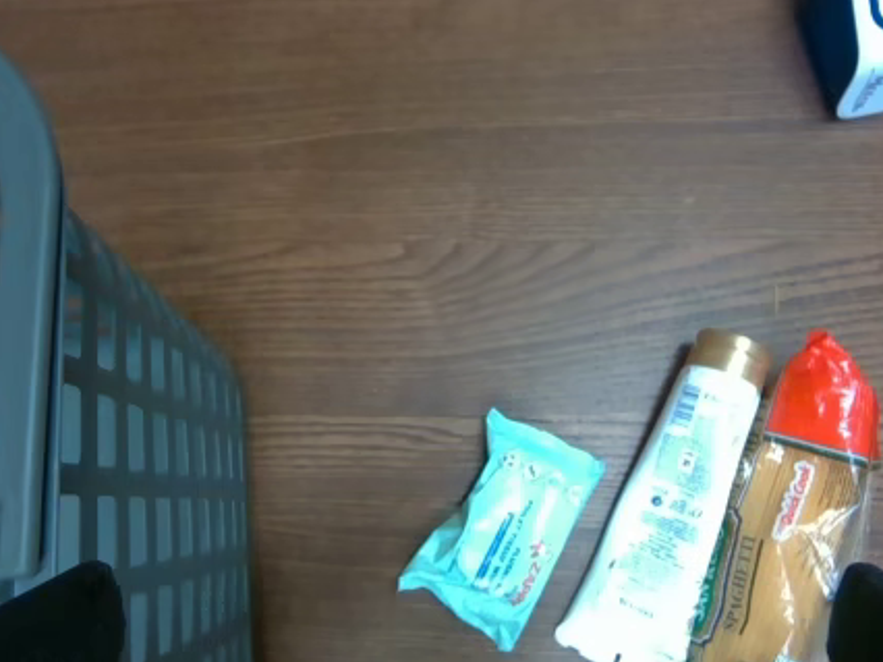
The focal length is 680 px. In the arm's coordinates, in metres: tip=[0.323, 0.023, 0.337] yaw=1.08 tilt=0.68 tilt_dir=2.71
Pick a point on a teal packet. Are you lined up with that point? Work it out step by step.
Teal packet: pixel (483, 561)
Spot straight below the gripper: (486, 538)
Gap right in the image ≈ -0.002 m
Gap up in the image ≈ -0.013 m
Image right, in the arm's axes = (cos(yaw), sin(yaw)) = (cos(1.08), sin(1.08)) = (0.471, 0.882)
Image up, in the arm's axes = (-sin(yaw), cos(yaw)) = (-0.882, 0.471)
Move = gap right × image right + gap up × image up = -0.002 × (0.471, 0.882) + (-0.013) × (-0.882, 0.471) = (0.011, -0.008) m
Goal = tip + move = (0.323, 0.023) + (0.011, -0.008) = (0.334, 0.015) m
Length of the move = √(0.011² + (-0.008)²) = 0.014 m
Lined up (within 0.02 m)? 0.014 < 0.02, so yes
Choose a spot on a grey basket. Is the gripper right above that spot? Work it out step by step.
Grey basket: pixel (21, 420)
Spot straight below the gripper: (486, 538)
Gap right in the image ≈ -0.116 m
Gap up in the image ≈ 0.034 m
Image right, in the arm's axes = (cos(yaw), sin(yaw)) = (cos(1.08), sin(1.08)) = (0.471, 0.882)
Image up, in the arm's axes = (-sin(yaw), cos(yaw)) = (-0.882, 0.471)
Move = gap right × image right + gap up × image up = -0.116 × (0.471, 0.882) + 0.034 × (-0.882, 0.471) = (-0.085, -0.086) m
Goal = tip + move = (0.323, 0.023) + (-0.085, -0.086) = (0.238, -0.063) m
Length of the move = √((-0.085)² + (-0.086)²) = 0.121 m
Lined up (within 0.02 m)? 0.121 ≥ 0.02, so no
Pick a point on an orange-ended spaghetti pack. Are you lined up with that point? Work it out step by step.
Orange-ended spaghetti pack: pixel (796, 517)
Spot straight below the gripper: (486, 538)
Gap right in the image ≈ 0.175 m
Gap up in the image ≈ 0.013 m
Image right, in the arm's axes = (cos(yaw), sin(yaw)) = (cos(1.08), sin(1.08)) = (0.471, 0.882)
Image up, in the arm's axes = (-sin(yaw), cos(yaw)) = (-0.882, 0.471)
Move = gap right × image right + gap up × image up = 0.175 × (0.471, 0.882) + 0.013 × (-0.882, 0.471) = (0.071, 0.160) m
Goal = tip + move = (0.323, 0.023) + (0.071, 0.160) = (0.394, 0.183) m
Length of the move = √(0.071² + 0.160²) = 0.175 m
Lined up (within 0.02 m)? 0.175 ≥ 0.02, so no
